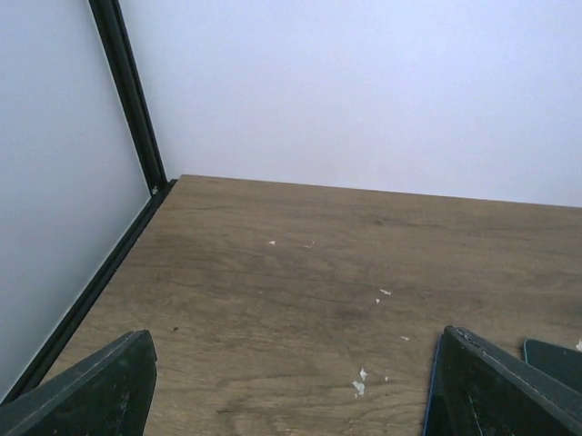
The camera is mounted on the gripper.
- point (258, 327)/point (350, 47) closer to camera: Point (258, 327)
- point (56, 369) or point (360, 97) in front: Point (56, 369)
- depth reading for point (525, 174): 606 mm
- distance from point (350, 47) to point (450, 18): 136 mm
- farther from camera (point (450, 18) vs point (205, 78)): Point (205, 78)
